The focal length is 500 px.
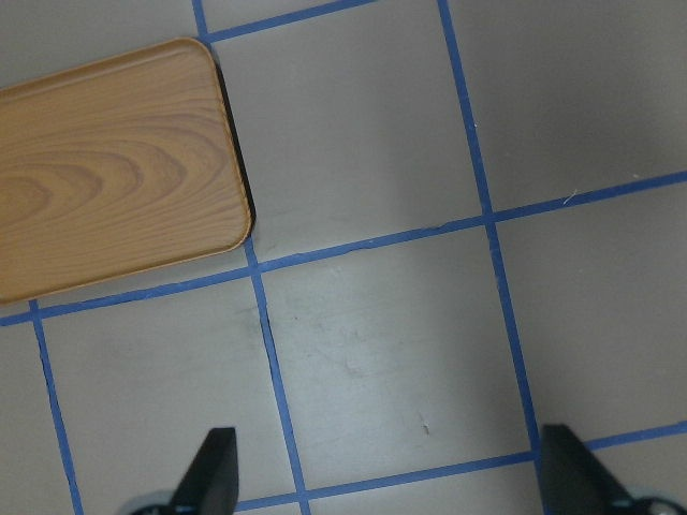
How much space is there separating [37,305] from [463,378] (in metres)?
0.45

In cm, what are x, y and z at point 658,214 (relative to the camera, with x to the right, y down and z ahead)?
(30.0, -4.1, 47.9)

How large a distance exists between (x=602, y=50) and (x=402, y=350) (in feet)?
1.16

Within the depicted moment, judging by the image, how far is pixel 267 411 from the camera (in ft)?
1.68

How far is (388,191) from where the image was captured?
1.633 feet

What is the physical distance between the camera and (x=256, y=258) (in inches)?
20.02

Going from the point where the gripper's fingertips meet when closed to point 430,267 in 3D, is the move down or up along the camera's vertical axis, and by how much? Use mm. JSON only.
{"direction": "up", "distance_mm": 47}

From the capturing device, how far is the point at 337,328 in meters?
0.50

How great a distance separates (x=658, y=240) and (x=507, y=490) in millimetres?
288

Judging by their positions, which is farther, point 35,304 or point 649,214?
point 35,304

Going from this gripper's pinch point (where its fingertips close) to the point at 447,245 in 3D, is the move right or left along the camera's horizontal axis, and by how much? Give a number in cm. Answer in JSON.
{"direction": "right", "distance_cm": 8.7}

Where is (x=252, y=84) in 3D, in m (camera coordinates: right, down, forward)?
(-0.097, -0.175, 0.505)

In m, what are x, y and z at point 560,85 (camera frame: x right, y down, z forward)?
(0.207, -0.167, 0.483)

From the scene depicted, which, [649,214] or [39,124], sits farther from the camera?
[39,124]

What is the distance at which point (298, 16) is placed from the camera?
1.641 ft

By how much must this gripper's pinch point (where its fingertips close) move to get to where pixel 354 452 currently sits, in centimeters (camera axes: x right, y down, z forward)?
(-0.5, 14.1, 34.5)

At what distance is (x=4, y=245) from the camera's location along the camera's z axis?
0.53 meters

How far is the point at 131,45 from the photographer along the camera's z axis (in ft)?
1.68

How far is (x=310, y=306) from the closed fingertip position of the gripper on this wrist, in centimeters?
34.9

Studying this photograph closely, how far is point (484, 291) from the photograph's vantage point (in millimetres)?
493

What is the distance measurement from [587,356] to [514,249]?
0.13 m

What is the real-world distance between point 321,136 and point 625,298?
13.35 inches

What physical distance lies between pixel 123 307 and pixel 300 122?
266mm

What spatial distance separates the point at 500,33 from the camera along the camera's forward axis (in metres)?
0.49
